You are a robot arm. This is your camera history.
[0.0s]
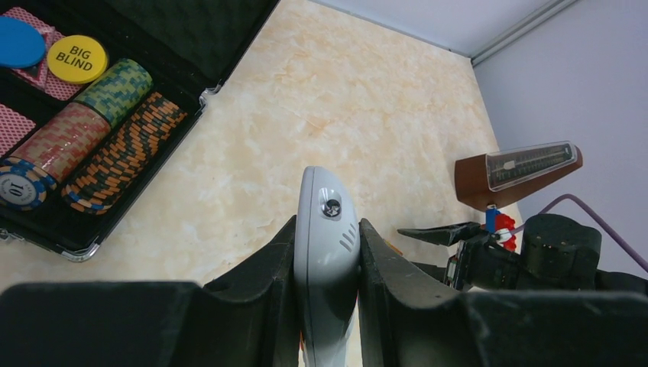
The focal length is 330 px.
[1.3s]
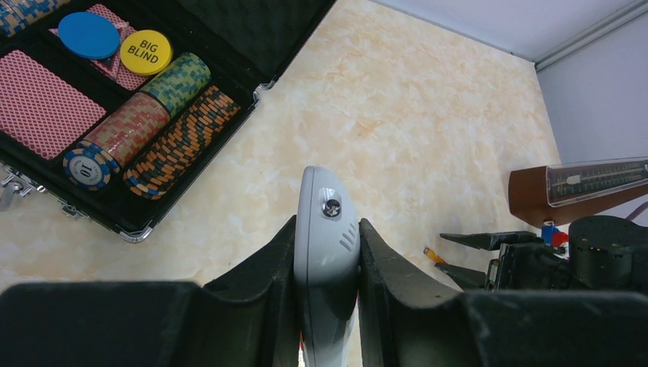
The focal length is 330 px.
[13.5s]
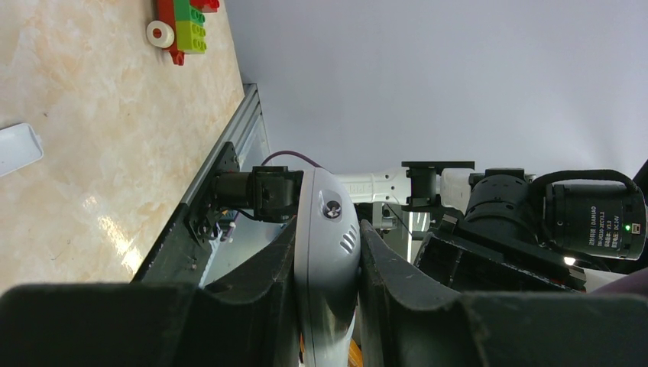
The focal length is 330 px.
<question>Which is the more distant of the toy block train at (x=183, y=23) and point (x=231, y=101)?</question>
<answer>Point (x=231, y=101)</answer>
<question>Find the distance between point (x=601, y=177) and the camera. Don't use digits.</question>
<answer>Two hundred seventy-one millimetres</answer>
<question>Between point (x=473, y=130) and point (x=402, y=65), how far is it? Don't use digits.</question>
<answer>Two hundred forty-three millimetres</answer>
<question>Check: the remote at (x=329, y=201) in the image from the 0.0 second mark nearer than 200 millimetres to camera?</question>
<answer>Yes</answer>
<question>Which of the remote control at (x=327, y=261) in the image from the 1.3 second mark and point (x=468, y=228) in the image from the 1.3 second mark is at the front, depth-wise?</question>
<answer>The remote control at (x=327, y=261) in the image from the 1.3 second mark</answer>
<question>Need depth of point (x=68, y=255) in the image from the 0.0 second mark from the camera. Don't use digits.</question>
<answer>Two hundred sixty-seven millimetres</answer>
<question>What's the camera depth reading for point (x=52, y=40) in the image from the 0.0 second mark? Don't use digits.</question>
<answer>Three hundred twenty-four millimetres</answer>
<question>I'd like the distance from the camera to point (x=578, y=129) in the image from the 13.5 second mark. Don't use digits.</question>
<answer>Seven hundred sixty-five millimetres</answer>
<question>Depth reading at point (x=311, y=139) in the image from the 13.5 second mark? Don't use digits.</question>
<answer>Eight hundred forty-six millimetres</answer>
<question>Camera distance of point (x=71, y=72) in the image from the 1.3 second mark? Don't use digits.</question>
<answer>Three hundred fifteen millimetres</answer>
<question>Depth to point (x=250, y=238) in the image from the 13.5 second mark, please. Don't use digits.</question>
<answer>Seven hundred twenty-one millimetres</answer>
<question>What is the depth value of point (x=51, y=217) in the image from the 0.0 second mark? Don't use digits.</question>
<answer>Two hundred seventy-three millimetres</answer>
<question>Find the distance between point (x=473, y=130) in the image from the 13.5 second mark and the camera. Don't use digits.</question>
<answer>Seven hundred ninety-two millimetres</answer>
